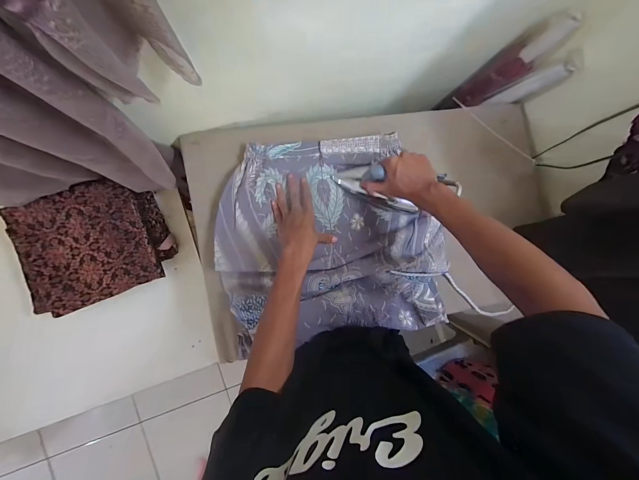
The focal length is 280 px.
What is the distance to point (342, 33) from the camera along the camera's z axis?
0.42 metres

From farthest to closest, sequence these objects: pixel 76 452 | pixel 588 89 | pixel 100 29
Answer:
pixel 76 452, pixel 588 89, pixel 100 29

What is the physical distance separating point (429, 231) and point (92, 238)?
0.75 metres

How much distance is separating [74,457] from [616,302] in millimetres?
2286

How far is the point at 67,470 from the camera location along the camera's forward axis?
1.41m

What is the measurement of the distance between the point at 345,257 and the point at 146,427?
1588 millimetres

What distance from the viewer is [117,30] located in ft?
1.01

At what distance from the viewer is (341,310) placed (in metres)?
0.53

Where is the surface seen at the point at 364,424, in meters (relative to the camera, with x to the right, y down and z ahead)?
(0.046, 0.190, 0.283)

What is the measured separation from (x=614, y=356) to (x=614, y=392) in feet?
0.13

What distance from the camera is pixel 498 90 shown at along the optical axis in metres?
0.69

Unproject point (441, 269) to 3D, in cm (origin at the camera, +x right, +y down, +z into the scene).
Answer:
(25.2, 6.1, 56.8)

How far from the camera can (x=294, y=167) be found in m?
0.60

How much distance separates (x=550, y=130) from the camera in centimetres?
64.2

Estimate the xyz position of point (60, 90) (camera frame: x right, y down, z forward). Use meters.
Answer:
(-0.272, -0.156, 0.289)

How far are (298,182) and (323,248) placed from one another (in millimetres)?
156

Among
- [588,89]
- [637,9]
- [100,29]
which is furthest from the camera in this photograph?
[588,89]

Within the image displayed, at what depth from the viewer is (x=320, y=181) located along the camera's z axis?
0.61 m

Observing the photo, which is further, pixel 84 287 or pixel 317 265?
pixel 84 287

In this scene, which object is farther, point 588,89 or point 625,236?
point 588,89

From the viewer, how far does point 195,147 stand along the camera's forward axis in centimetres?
57.6

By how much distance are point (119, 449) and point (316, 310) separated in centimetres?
178.7

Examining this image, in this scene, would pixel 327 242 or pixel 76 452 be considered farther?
pixel 76 452
